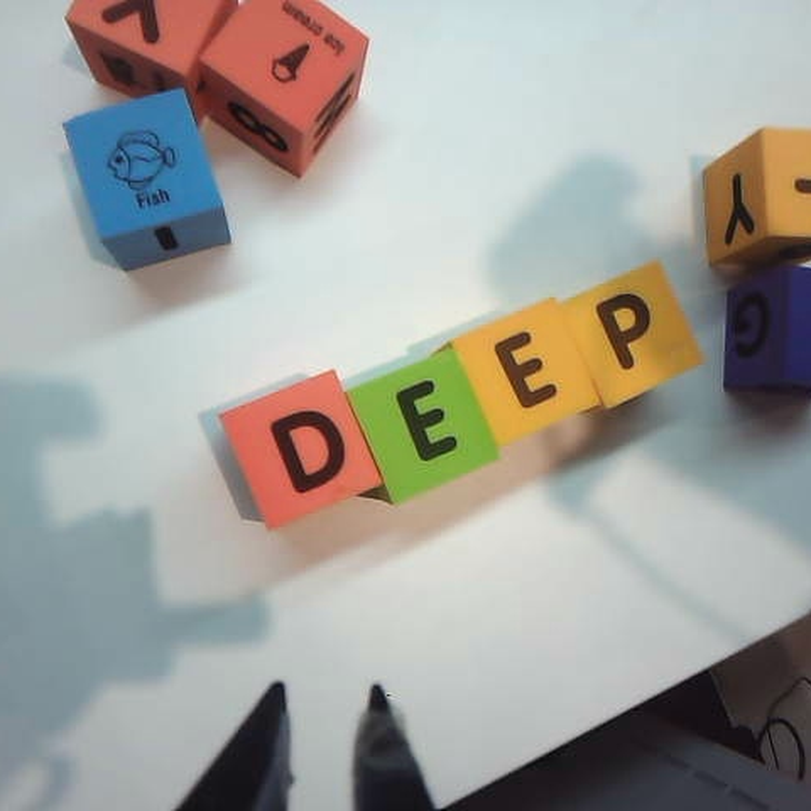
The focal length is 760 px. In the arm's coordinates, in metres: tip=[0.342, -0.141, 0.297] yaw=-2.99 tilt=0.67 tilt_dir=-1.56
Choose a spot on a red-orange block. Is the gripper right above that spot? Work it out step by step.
Red-orange block: at (298, 443)
Where the gripper would land: (316, 577)
Error right in the picture ~ -0.010 m
Error up in the picture ~ 0.056 m
Picture right, in the arm's axes = (cos(yaw), sin(yaw)) = (cos(-2.99), sin(-2.99)) = (-0.989, -0.151)
Picture up, in the arm's axes = (-sin(yaw), cos(yaw)) = (0.151, -0.989)
Move = error right * picture right + error up * picture up = -0.010 * (-0.989, -0.151) + 0.056 * (0.151, -0.989) = (0.018, -0.054) m
New position = tip + move = (0.342, -0.141) + (0.018, -0.054) = (0.360, -0.195) m
Length of the move = sqrt(0.018**2 + (-0.054)**2) = 0.057 m
Lined up (within 0.02 m)? 0.057 >= 0.02, so no
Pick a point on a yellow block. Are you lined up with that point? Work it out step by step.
Yellow block: at (629, 325)
Where the gripper would land: (316, 577)
Error right in the picture ~ 0.130 m
Error up in the picture ~ 0.113 m
Picture right, in the arm's axes = (cos(yaw), sin(yaw)) = (cos(-2.99), sin(-2.99)) = (-0.989, -0.151)
Picture up, in the arm's axes = (-sin(yaw), cos(yaw)) = (0.151, -0.989)
Move = error right * picture right + error up * picture up = 0.130 * (-0.989, -0.151) + 0.113 * (0.151, -0.989) = (-0.112, -0.131) m
New position = tip + move = (0.342, -0.141) + (-0.112, -0.131) = (0.230, -0.272) m
Length of the move = sqrt((-0.112)**2 + (-0.131)**2) = 0.172 m
Lined up (within 0.02 m)? 0.172 >= 0.02, so no
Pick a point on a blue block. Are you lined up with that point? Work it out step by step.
Blue block: at (137, 151)
Where the gripper would land: (316, 577)
Error right in the picture ~ -0.076 m
Error up in the picture ~ 0.168 m
Picture right, in the arm's axes = (cos(yaw), sin(yaw)) = (cos(-2.99), sin(-2.99)) = (-0.989, -0.151)
Picture up, in the arm's axes = (-sin(yaw), cos(yaw)) = (0.151, -0.989)
Move = error right * picture right + error up * picture up = -0.076 * (-0.989, -0.151) + 0.168 * (0.151, -0.989) = (0.101, -0.155) m
New position = tip + move = (0.342, -0.141) + (0.101, -0.155) = (0.443, -0.296) m
Length of the move = sqrt(0.101**2 + (-0.155)**2) = 0.185 m
Lined up (within 0.02 m)? 0.185 >= 0.02, so no
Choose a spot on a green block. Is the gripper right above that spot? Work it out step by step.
Green block: at (418, 413)
Where the gripper would land: (316, 577)
Error right in the picture ~ 0.039 m
Error up in the picture ~ 0.070 m
Picture right, in the arm's axes = (cos(yaw), sin(yaw)) = (cos(-2.99), sin(-2.99)) = (-0.989, -0.151)
Picture up, in the arm's axes = (-sin(yaw), cos(yaw)) = (0.151, -0.989)
Move = error right * picture right + error up * picture up = 0.039 * (-0.989, -0.151) + 0.070 * (0.151, -0.989) = (-0.028, -0.075) m
New position = tip + move = (0.342, -0.141) + (-0.028, -0.075) = (0.314, -0.216) m
Length of the move = sqrt((-0.028)**2 + (-0.075)**2) = 0.080 m
Lined up (within 0.02 m)? 0.080 >= 0.02, so no
